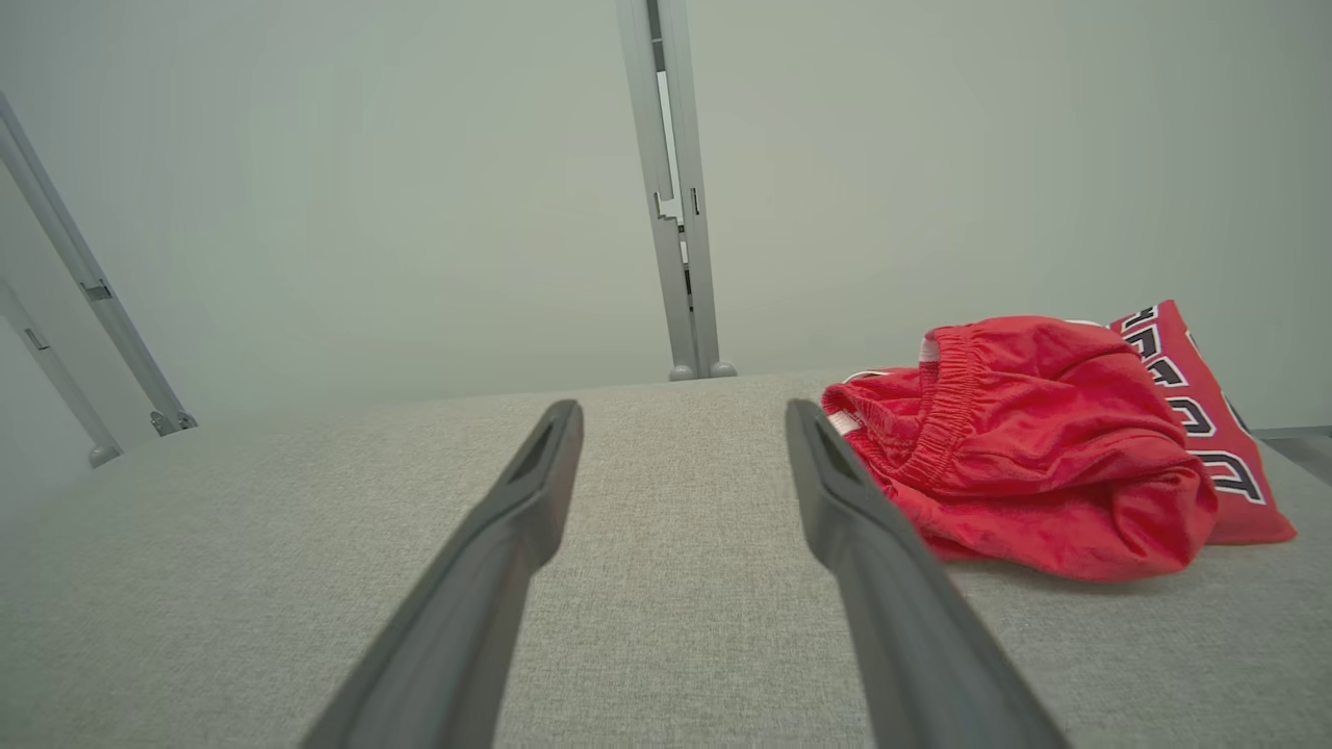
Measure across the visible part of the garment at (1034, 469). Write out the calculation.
Real size ≈ 14.0 cm
Endpoints: (948, 327), (1101, 579)
Apparent size = sqrt((1101 - 948)^2 + (579 - 327)^2) = 295 px
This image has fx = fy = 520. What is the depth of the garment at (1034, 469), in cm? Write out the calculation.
Distance from the camera = focal length * real size / apparent size = 520 * 14.0 / 295 = 24.7 cm
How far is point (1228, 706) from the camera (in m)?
0.173
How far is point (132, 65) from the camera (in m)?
0.659
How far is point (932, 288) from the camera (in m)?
0.680
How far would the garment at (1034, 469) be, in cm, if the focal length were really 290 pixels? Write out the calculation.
Distance from the camera = focal length * real size / apparent size = 290 * 14.0 / 295 = 13.8 cm
